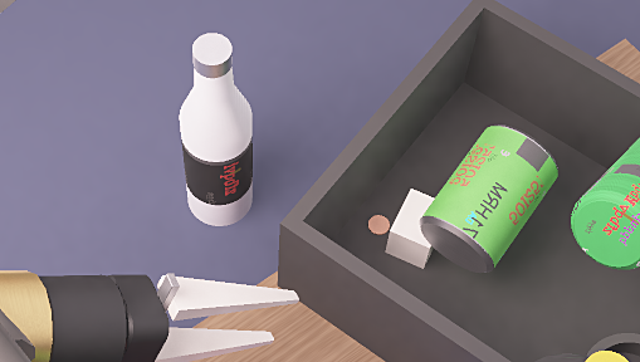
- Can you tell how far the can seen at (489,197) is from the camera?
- 94.3 centimeters.
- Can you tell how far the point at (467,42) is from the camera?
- 105.3 centimeters.
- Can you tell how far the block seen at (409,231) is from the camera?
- 100.2 centimeters.
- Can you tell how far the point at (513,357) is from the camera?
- 99.4 centimeters.
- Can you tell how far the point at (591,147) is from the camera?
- 108.5 centimeters.
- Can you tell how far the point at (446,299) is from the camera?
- 101.8 centimeters.
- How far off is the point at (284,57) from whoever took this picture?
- 114.5 centimeters.
